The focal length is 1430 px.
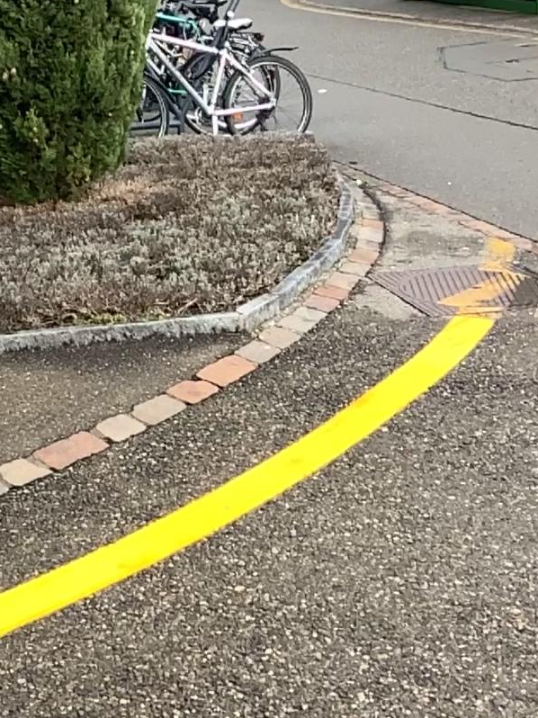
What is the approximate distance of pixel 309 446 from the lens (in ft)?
13.8

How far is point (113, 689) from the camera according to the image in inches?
116

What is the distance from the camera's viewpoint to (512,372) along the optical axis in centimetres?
478

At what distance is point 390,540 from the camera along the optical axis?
11.9ft

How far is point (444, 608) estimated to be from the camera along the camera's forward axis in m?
3.28

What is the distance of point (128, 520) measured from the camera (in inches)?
148

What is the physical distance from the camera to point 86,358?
4.89m

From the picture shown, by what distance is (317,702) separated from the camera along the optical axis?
290 centimetres
